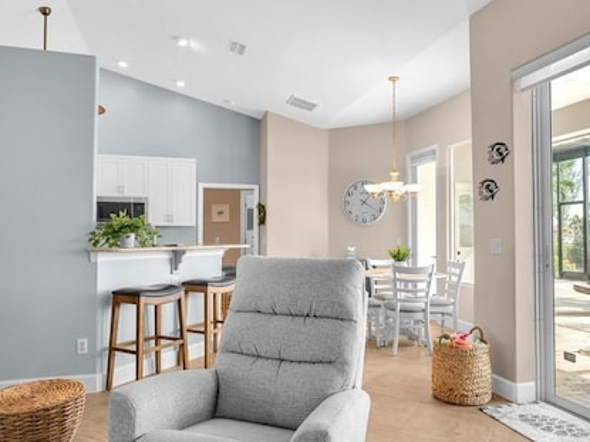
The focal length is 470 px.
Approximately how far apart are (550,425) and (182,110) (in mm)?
5892

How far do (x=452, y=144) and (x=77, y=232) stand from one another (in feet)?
14.0

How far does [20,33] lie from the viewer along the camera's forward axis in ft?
15.6

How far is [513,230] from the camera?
319 centimetres

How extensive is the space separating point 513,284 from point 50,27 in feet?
16.1

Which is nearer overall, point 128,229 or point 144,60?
point 128,229

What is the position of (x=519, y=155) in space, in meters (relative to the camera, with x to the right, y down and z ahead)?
(1.57, -0.46, 3.21)

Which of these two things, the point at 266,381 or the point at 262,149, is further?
the point at 262,149

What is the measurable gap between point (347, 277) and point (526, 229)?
184 centimetres

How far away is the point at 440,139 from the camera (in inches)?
233

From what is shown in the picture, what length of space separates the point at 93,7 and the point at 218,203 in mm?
5083

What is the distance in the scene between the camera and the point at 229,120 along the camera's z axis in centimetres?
711

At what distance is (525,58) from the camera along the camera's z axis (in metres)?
3.12

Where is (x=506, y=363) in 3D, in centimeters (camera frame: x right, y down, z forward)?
(149, 100, 324)

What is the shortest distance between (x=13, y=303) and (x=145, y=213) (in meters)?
3.22

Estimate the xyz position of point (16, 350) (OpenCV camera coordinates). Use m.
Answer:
(-1.98, 0.92, 3.38)

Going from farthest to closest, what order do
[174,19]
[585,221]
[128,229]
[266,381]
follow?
[174,19] → [128,229] → [585,221] → [266,381]

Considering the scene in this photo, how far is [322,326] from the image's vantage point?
1.97 meters

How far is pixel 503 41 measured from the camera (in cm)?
332

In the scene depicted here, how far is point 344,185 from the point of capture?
710 cm

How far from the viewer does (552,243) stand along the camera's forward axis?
10.5 feet

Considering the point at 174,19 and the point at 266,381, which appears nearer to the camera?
the point at 266,381

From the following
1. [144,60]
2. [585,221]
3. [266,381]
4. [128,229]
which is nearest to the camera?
[266,381]
